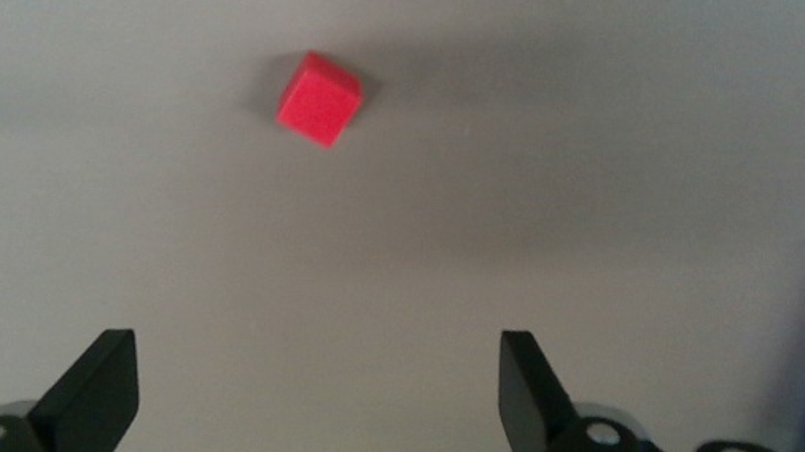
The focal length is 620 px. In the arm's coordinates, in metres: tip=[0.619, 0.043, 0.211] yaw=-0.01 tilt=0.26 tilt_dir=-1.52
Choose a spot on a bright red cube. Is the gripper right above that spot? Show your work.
Bright red cube: pixel (318, 102)
Spot straight below the gripper: (332, 132)
Error right in the image ≈ -0.007 m
Error up in the image ≈ 0.017 m
Image right, in the arm's axes = (cos(yaw), sin(yaw)) = (cos(-0.01), sin(-0.01)) = (1.000, -0.010)
Image up, in the arm's axes = (-sin(yaw), cos(yaw)) = (0.010, 1.000)
Move = error right * image right + error up * image up = -0.007 * (1.000, -0.010) + 0.017 * (0.010, 1.000) = (-0.007, 0.017) m
Goal = tip + move = (0.619, 0.043) + (-0.007, 0.017) = (0.612, 0.060) m
Length of the move = sqrt((-0.007)^2 + 0.017^2) = 0.018 m
Lined up (within 0.02 m)? 0.018 < 0.02, so yes
